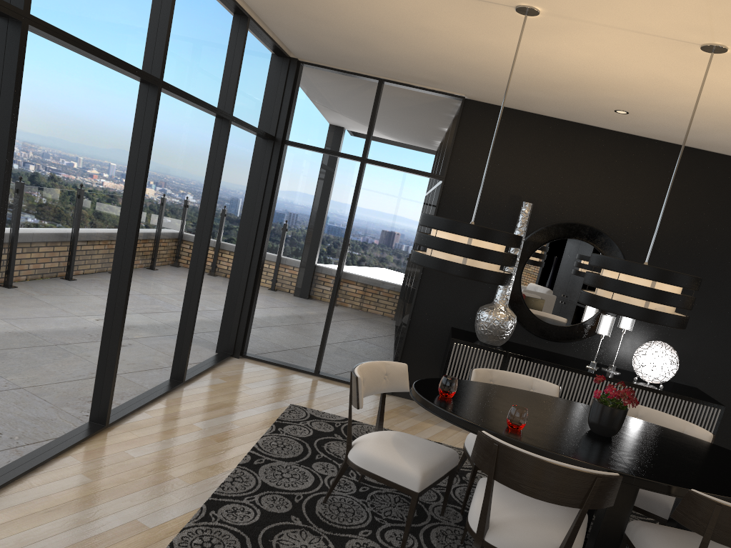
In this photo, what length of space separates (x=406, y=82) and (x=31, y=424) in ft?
13.2

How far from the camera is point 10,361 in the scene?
2.83 m

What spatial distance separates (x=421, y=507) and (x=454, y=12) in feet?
9.08

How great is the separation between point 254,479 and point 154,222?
1.68 m

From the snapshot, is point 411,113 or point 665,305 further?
point 411,113

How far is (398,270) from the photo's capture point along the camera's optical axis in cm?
579

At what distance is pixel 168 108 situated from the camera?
12.5 feet

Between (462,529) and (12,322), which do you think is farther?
(462,529)

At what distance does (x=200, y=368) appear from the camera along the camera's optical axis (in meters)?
5.26

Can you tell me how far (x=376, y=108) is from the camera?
566 centimetres

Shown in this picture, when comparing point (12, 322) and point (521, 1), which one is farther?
point (521, 1)

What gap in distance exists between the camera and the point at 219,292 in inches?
210

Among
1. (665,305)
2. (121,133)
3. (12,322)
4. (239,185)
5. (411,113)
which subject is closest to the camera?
(12,322)

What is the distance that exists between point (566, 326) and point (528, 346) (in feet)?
1.22

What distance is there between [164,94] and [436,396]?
2.30 m

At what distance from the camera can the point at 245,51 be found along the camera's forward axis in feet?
15.6

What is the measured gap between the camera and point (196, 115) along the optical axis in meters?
4.18

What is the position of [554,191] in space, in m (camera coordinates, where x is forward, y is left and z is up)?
(5.58, -1.65, 0.71)

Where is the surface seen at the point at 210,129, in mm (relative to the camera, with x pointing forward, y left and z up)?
(4453, 1066, 986)

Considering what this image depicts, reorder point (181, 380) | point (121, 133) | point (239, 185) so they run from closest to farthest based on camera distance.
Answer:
1. point (121, 133)
2. point (181, 380)
3. point (239, 185)

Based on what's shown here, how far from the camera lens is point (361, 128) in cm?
574

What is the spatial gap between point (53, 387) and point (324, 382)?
288cm

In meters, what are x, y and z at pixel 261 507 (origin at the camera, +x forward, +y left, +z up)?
(3.19, 0.54, -1.22)
